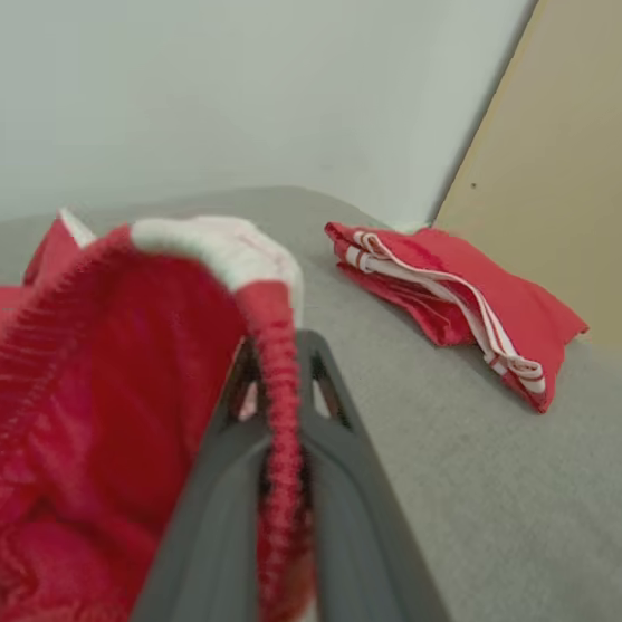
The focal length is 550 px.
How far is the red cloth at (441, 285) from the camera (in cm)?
39.6
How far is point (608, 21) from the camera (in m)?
1.110
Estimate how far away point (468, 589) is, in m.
0.227
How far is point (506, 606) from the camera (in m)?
0.227
